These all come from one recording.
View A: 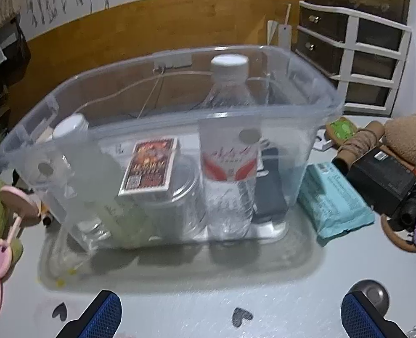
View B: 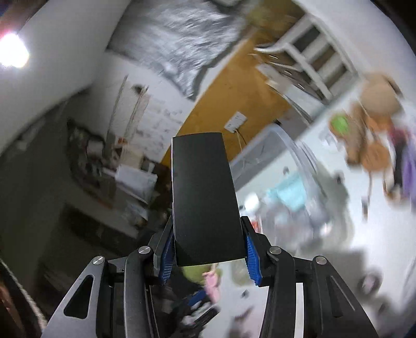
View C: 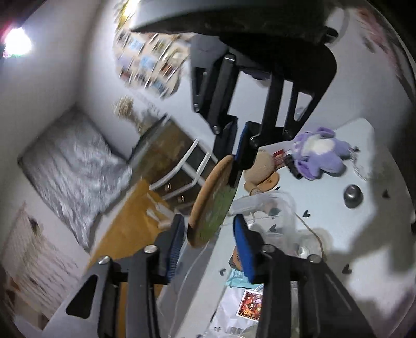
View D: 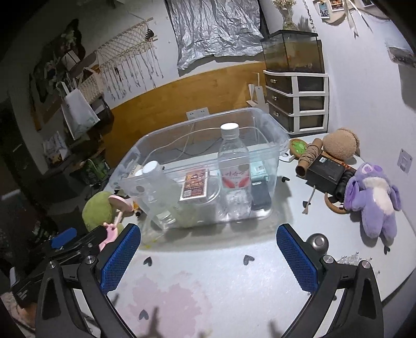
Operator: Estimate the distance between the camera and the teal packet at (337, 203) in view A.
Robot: 0.346m
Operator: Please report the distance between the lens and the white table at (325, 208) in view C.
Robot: 0.354m
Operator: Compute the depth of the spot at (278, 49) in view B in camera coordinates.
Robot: 0.348m
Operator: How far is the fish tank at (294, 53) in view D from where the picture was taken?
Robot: 0.434m
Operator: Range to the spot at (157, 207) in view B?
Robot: 1.799m
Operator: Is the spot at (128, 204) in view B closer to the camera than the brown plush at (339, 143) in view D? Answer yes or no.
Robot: No
